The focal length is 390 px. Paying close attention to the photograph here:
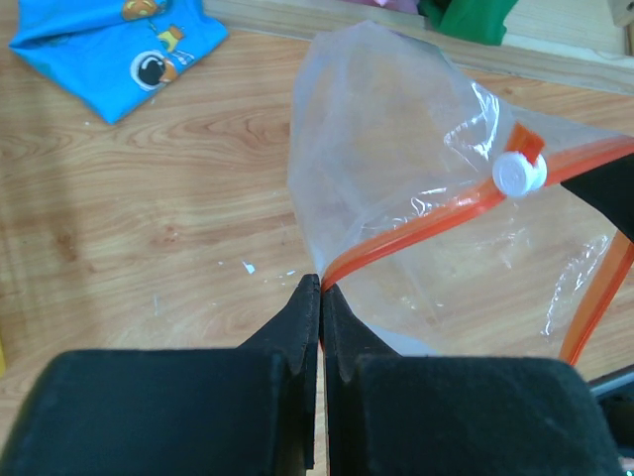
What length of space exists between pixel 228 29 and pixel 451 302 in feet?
1.254

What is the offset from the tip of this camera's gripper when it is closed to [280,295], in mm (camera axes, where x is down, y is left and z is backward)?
(35, 42, -242)

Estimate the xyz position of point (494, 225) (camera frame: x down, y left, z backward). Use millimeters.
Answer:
(-19, -203, -456)

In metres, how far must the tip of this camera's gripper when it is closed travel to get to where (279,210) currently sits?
0.260

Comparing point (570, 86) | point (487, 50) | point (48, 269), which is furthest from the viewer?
point (570, 86)

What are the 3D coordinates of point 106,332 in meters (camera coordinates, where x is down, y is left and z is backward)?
(0.084, 0.199, -0.352)

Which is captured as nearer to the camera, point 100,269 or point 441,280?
point 100,269

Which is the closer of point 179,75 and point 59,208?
point 59,208

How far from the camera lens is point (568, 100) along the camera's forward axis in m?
0.501

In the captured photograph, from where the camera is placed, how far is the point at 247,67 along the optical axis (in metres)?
0.408

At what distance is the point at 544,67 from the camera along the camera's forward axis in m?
0.464

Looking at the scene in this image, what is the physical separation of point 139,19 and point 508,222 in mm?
454

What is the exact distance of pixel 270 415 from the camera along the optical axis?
0.113 feet

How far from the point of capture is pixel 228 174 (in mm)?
392

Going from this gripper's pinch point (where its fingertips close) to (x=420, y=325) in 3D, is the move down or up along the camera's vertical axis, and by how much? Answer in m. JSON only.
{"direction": "down", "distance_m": 0.073}

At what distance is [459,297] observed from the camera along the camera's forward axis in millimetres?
436

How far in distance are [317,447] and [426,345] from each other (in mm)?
332

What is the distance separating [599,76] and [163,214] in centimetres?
54.5

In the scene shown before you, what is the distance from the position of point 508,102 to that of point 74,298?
1.729ft

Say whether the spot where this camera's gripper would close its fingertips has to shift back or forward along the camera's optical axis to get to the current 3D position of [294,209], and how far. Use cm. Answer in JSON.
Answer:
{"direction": "forward", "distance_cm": 25.1}

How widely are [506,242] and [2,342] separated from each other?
0.520m

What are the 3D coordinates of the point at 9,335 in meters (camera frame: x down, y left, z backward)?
(0.082, 0.275, -0.335)

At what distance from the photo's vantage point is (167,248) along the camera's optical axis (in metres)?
0.372

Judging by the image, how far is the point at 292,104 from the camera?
41.3cm

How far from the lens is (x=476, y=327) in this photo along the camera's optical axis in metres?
0.437

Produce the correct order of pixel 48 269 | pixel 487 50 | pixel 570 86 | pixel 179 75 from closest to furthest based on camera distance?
pixel 48 269 < pixel 179 75 < pixel 487 50 < pixel 570 86

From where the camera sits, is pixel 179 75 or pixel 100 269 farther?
pixel 179 75
